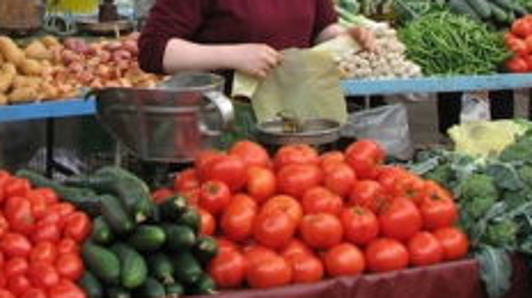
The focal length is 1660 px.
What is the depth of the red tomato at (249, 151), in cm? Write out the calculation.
Opposite edges: (235, 143), (268, 164)
Physical size ≈ 11.5 cm
Size in the image = √((268 − 235)² + (164 − 143)²) = 39 px
Depth = focal length × physical size / size in the image = 1660 × 11.5 / 39 = 489.5 cm
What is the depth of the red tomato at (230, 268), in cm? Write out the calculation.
Opposite edges: (228, 242), (228, 289)
Physical size ≈ 12.1 cm
Size in the image = 289 − 242 = 47 px
Depth = focal length × physical size / size in the image = 1660 × 12.1 / 47 = 427.4 cm
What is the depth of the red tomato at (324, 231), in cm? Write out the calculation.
Opposite edges: (299, 231), (343, 231)
Physical size ≈ 11.9 cm
Size in the image = 343 − 299 = 44 px
Depth = focal length × physical size / size in the image = 1660 × 11.9 / 44 = 449.0 cm
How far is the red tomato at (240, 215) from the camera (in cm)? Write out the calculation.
Opposite edges: (244, 194), (232, 240)
Physical size ≈ 13.0 cm
Size in the image = √((244 − 232)² + (240 − 194)²) = 48 px
Depth = focal length × physical size / size in the image = 1660 × 13.0 / 48 = 449.6 cm
